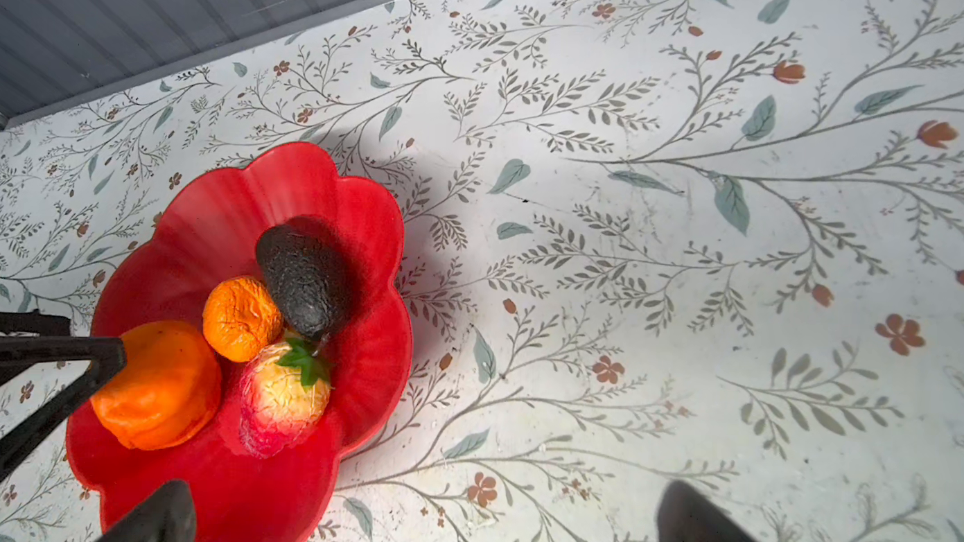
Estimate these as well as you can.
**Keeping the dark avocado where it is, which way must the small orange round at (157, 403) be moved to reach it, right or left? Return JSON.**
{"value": "right"}

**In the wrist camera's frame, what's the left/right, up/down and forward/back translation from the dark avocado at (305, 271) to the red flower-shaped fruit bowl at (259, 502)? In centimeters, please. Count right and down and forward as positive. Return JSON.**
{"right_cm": -2.1, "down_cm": 12.4, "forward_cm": -2.1}

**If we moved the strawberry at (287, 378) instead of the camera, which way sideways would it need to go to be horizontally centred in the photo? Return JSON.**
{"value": "right"}

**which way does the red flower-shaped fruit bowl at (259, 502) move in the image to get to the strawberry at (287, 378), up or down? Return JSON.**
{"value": "up"}

